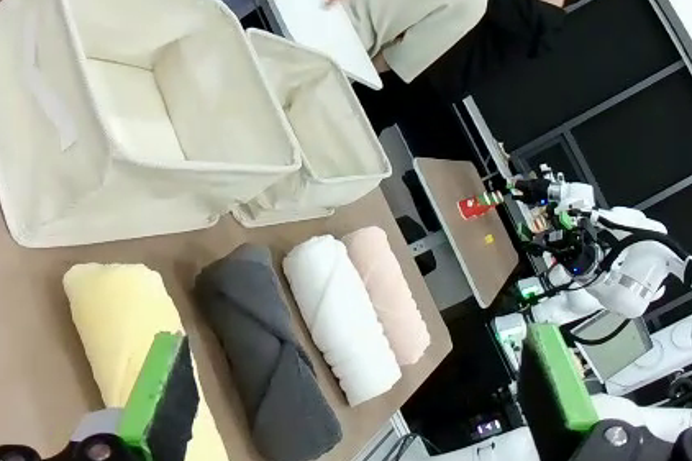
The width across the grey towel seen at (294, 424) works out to 6.8 centimetres.
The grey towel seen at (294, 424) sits 50.4 centimetres from the camera.
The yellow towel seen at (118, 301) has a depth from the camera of 40.1 centimetres.
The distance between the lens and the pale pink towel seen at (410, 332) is 89.3 centimetres.
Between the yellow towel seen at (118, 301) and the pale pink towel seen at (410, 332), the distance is 57.5 centimetres.
